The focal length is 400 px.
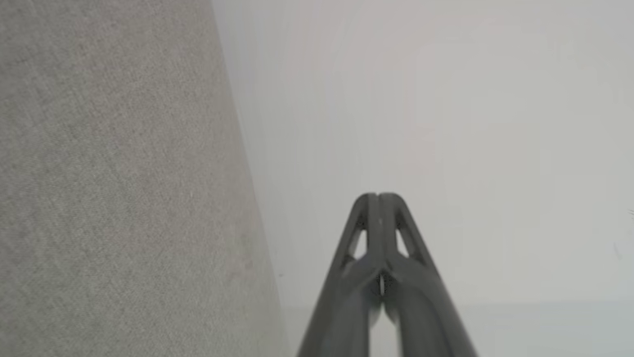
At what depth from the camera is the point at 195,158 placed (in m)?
0.298

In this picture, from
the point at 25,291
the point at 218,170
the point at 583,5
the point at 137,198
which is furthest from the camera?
the point at 583,5

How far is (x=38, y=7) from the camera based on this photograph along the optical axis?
0.588ft

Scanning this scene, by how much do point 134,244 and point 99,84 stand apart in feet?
0.281

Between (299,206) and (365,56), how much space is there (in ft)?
0.996

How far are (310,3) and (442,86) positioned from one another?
207 mm

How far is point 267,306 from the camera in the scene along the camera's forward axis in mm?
455

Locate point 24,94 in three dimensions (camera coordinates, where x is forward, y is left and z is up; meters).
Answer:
(0.175, 0.116, 0.034)

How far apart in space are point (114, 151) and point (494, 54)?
0.454 m

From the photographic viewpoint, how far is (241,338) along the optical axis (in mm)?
374

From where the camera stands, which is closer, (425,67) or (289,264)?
(425,67)

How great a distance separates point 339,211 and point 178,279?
460 millimetres

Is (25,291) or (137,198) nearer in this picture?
(25,291)

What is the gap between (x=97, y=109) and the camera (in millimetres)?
212

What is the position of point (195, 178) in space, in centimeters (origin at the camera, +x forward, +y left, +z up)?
(29.7, 8.2, 0.1)

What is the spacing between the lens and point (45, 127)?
185 mm

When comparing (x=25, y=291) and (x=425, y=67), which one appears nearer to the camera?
(x=25, y=291)

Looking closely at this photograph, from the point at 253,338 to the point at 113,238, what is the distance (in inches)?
8.60

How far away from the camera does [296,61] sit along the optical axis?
0.559 metres

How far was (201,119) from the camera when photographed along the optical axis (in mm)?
309

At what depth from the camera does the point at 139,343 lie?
24.1 centimetres

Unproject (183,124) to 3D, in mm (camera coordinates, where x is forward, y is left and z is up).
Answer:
(284, 88, 37)

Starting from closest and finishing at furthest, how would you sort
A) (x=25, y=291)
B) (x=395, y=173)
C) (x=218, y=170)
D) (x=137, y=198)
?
(x=25, y=291), (x=137, y=198), (x=218, y=170), (x=395, y=173)
